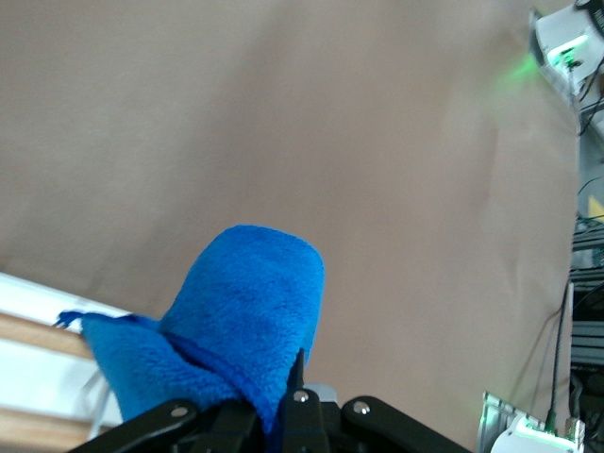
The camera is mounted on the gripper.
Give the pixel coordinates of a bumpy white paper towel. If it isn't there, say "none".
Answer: none
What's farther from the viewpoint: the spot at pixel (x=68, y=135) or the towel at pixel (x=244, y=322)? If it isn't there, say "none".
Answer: The spot at pixel (x=68, y=135) is farther.
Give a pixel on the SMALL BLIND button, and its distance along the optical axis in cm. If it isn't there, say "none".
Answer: none
